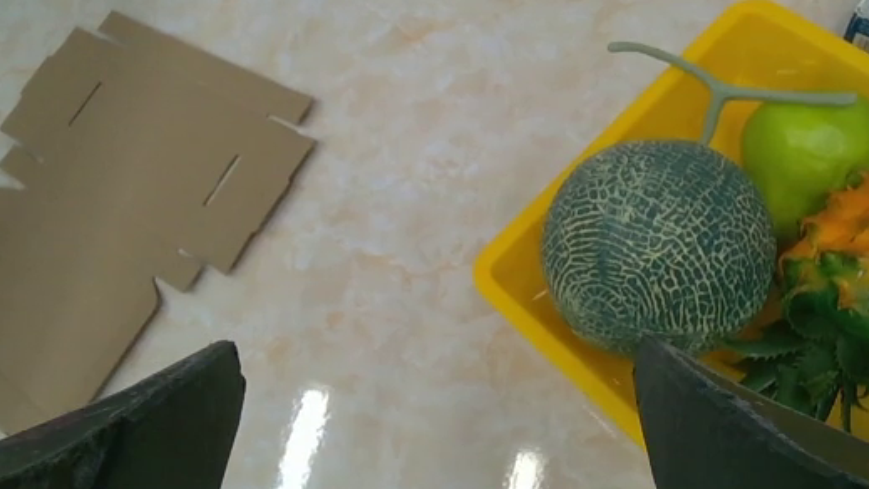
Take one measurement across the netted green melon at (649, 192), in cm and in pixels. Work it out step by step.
True span ~ 10.0 cm
Endpoints: (578, 166), (775, 238)
Span in the image = sqrt((775 - 578)**2 + (238 - 166)**2) = 210 px
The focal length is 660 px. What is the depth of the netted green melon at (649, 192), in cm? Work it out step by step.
Distance from the camera = focal length * true span / span in the image = 660 * 10.0 / 210 = 31.4 cm
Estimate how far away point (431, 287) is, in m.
0.454
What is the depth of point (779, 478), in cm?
8.6
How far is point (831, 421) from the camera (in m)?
0.303
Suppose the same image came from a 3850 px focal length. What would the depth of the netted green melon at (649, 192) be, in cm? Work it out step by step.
Distance from the camera = focal length * true span / span in the image = 3850 * 10.0 / 210 = 183.3 cm
